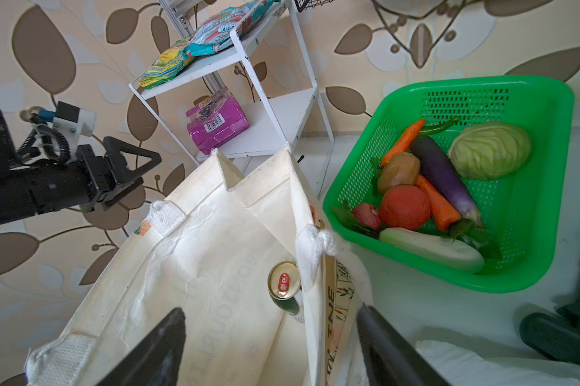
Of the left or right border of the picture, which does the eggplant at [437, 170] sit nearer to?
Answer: right
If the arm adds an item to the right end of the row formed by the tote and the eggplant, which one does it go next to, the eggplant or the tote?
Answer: the eggplant
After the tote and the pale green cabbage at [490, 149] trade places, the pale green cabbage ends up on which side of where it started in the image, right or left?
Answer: left
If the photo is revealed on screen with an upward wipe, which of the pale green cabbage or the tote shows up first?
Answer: the tote
